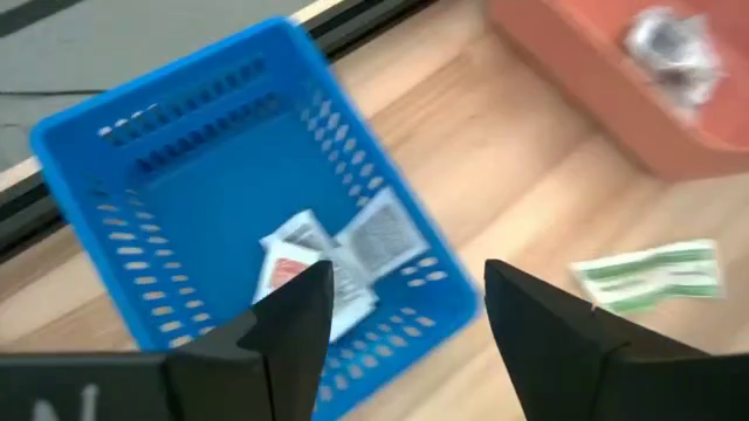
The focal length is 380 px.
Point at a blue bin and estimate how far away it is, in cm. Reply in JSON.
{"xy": [227, 144], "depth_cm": 19.9}
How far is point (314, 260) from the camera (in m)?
0.19
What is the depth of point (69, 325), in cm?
17.6
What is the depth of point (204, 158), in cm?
19.5
